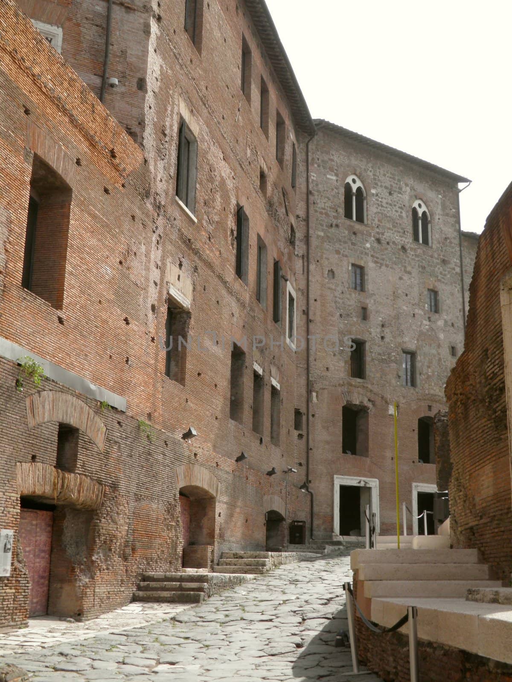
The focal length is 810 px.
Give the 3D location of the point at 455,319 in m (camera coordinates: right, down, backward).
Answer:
(6.61, -0.71, -26.72)

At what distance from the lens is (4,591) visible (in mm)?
8094

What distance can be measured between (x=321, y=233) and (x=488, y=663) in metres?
20.1

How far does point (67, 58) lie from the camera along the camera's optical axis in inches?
477

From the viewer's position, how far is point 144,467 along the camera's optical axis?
37.7 feet

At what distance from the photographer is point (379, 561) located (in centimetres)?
805

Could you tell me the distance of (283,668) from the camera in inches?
271

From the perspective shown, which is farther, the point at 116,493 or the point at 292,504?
the point at 292,504

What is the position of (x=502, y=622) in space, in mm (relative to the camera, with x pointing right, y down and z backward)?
(1360, 1553, -4453)

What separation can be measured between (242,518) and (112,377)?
617cm

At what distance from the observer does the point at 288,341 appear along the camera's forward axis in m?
21.2

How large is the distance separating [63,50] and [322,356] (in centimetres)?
1287

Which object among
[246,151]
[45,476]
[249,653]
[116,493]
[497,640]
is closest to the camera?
[497,640]

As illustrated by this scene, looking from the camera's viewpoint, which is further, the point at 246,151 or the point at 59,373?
the point at 246,151

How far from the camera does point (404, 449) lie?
2403 centimetres

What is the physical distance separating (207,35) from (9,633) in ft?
38.0

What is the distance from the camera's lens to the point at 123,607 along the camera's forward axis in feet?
34.3

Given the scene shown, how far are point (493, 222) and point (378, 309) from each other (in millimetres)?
16563

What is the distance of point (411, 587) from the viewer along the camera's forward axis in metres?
7.01

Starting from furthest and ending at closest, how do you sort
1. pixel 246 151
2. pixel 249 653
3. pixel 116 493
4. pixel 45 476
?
1. pixel 246 151
2. pixel 116 493
3. pixel 45 476
4. pixel 249 653

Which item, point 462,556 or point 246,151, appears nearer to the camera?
point 462,556

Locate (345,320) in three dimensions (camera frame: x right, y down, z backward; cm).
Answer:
(265, -60, -2389)

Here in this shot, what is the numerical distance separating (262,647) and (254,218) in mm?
11876
